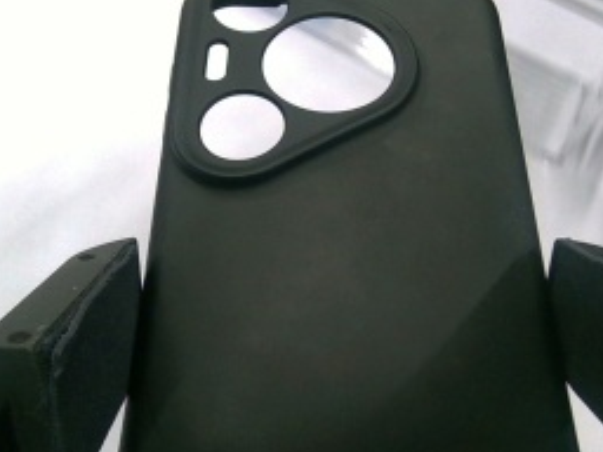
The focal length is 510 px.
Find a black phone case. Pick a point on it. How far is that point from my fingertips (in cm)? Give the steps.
Where the fingertips would meet: at (335, 270), depth ~ 11.2 cm
Black phone case: at (349, 410), depth ~ 7.7 cm
Ahead = object depth - fingertip depth = 7.7 - 11.2 = -3.5 cm
Right of the fingertips ~ -0.1 cm
Down from the fingertips ~ 2.0 cm
Total distance = sqrt(ahead**2 + right**2 + down**2) = sqrt((-3.5)**2 + (-0.1)**2 + 2.0**2) = 4.0 cm
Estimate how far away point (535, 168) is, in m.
0.262
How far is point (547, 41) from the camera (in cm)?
33.7
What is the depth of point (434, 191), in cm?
9.2
